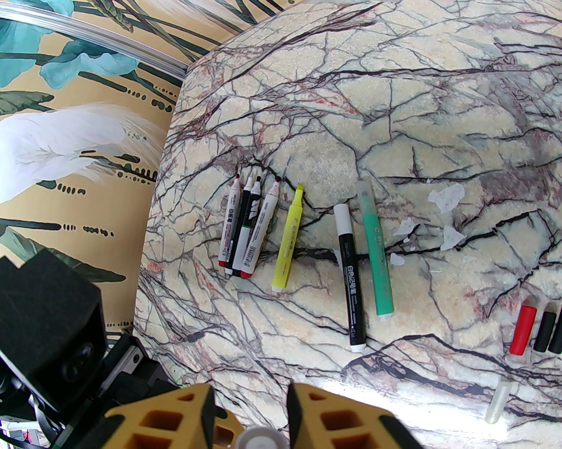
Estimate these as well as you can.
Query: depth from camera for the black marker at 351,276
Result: 259 millimeters
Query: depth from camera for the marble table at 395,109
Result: 263 millimeters
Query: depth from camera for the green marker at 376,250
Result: 247 millimeters
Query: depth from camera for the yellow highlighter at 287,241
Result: 326 millimeters
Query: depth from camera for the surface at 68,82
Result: 534 millimeters
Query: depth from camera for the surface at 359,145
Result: 290 millimeters
